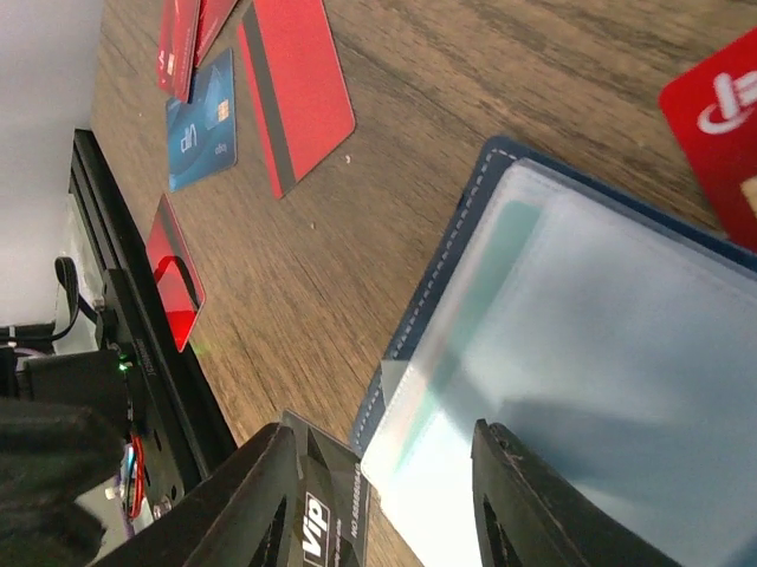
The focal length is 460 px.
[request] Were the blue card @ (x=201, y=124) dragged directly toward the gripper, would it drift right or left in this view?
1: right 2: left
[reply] 1
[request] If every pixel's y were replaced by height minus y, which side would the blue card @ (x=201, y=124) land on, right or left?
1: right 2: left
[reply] 2
